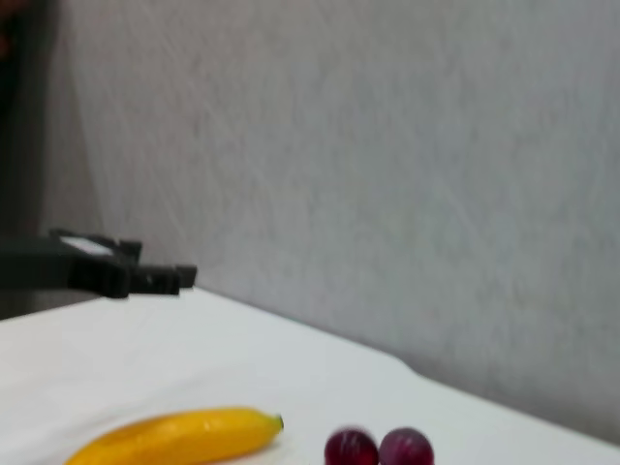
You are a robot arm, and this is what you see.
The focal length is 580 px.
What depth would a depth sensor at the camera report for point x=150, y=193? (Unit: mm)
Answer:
Maybe 955 millimetres.
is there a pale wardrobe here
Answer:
no
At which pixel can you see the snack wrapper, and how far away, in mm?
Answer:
I can't see the snack wrapper here.
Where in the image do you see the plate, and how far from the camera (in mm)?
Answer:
This photo doesn't show any plate.
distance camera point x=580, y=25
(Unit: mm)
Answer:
The camera is 512 millimetres from point x=580, y=25.
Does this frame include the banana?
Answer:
yes
